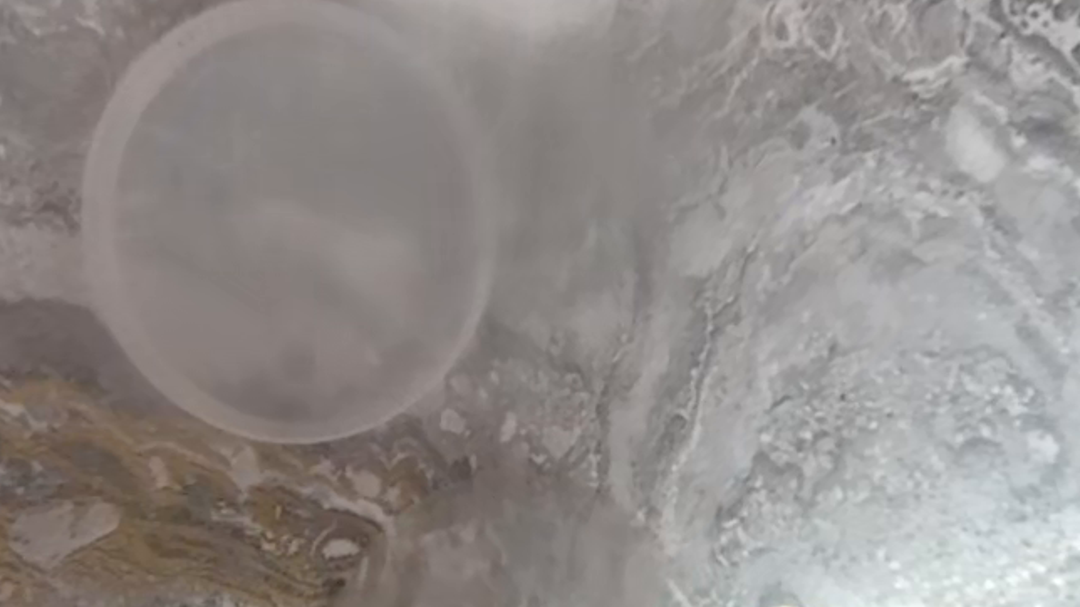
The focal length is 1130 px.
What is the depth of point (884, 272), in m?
0.162
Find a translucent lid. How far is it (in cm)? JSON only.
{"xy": [287, 215], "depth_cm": 16.0}
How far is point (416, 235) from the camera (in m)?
0.161
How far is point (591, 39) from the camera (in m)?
0.157
